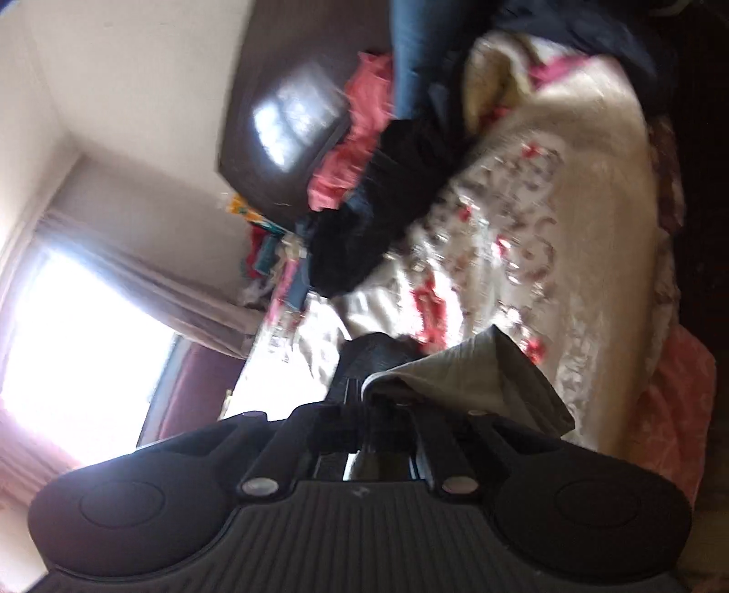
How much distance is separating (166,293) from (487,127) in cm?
228.7

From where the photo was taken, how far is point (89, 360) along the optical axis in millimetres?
2063

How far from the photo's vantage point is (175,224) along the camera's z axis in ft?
6.982

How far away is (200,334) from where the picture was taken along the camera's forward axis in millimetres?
2123

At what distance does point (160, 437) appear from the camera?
6.625 feet

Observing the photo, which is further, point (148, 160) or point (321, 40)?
point (148, 160)

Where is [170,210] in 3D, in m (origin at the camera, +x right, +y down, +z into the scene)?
(-1.387, -0.714, 2.113)

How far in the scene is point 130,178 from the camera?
193.7 centimetres

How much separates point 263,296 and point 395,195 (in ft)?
5.689

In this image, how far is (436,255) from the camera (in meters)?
0.391

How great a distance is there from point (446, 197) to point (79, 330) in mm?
2906

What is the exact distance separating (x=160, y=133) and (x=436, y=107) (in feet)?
5.800

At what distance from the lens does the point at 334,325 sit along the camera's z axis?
0.600m

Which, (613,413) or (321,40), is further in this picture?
(321,40)

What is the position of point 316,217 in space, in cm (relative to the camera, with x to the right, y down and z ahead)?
(-8.0, -16.2, 58.8)

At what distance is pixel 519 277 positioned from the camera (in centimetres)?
25.4

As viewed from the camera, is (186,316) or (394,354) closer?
(394,354)

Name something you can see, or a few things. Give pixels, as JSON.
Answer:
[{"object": "green pants", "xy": [474, 378]}]
